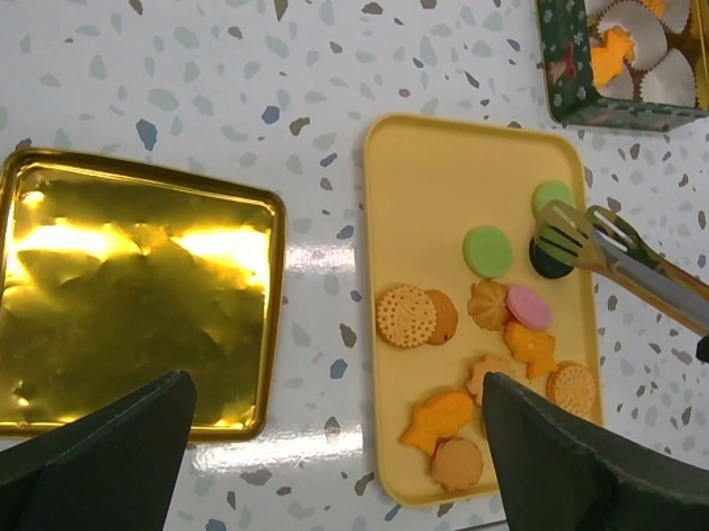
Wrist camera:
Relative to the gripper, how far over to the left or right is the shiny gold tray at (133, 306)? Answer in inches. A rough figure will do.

6 inches to the left

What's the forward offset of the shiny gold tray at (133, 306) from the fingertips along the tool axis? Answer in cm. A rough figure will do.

14 centimeters

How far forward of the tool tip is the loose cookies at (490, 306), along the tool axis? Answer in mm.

192 millimeters

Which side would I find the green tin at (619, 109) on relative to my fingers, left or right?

right

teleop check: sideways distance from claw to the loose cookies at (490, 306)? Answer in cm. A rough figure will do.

11 centimeters to the right

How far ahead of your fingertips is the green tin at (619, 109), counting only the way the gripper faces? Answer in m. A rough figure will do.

0.34 meters

